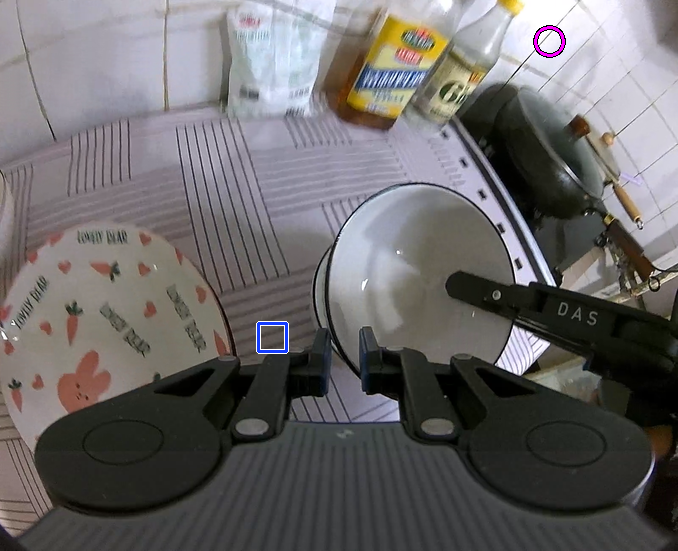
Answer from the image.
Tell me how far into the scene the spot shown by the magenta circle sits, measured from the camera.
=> ~395 millimetres
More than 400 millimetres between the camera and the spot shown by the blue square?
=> No
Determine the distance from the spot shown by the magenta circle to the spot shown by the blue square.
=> ~701 millimetres
